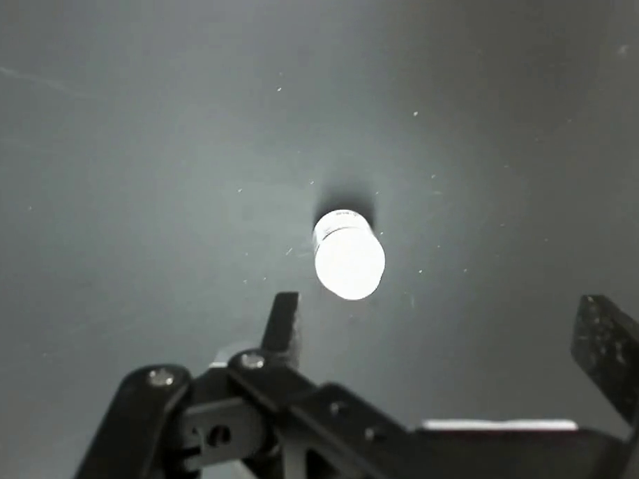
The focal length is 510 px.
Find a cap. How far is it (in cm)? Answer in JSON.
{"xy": [351, 265], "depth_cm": 40.2}
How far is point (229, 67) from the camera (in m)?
0.428
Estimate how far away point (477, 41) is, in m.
0.441
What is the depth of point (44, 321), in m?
0.483
